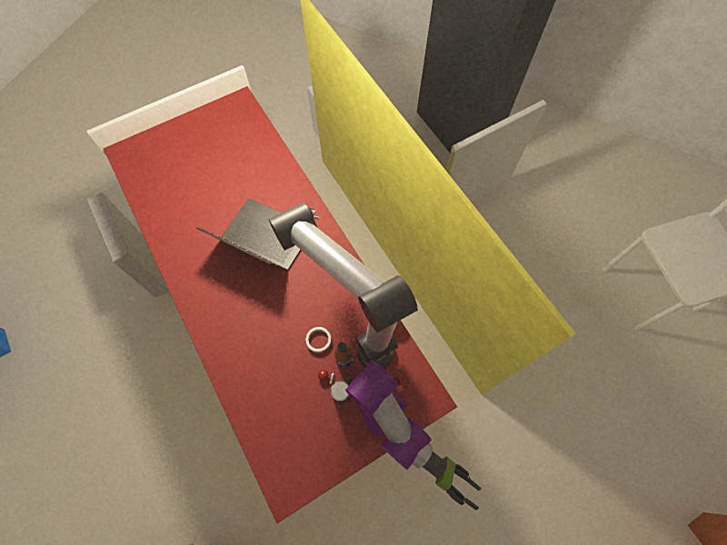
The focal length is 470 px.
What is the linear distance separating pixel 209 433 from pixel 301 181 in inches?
55.80

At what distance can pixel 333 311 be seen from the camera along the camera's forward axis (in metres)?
1.811

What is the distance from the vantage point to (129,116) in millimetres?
2059

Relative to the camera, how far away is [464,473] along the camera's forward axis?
1.460m

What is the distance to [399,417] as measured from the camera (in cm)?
134.1

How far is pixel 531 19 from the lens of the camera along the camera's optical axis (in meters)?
2.069

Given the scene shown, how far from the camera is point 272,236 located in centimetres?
192.5

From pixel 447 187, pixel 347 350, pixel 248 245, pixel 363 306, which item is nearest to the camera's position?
pixel 363 306

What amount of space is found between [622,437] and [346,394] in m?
1.716

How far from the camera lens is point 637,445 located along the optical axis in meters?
2.422

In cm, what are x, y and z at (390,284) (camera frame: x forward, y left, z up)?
(112.3, -6.5, -3.0)

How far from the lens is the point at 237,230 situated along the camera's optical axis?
1.937 meters

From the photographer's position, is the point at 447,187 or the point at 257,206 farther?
the point at 257,206

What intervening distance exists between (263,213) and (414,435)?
110.4cm

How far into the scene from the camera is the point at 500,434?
2.445 m

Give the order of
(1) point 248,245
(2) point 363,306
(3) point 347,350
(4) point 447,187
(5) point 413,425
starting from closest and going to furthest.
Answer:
(2) point 363,306, (5) point 413,425, (3) point 347,350, (4) point 447,187, (1) point 248,245

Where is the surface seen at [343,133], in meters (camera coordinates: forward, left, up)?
(2.427, 0.102, 0.725)

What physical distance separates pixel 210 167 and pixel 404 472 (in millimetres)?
1759

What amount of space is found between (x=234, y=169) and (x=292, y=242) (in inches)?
36.09

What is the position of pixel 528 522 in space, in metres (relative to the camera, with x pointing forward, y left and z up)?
(2.285, -0.807, -1.226)

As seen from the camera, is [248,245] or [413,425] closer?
[413,425]

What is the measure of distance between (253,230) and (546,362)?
5.745 feet

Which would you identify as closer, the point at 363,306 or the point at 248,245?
the point at 363,306
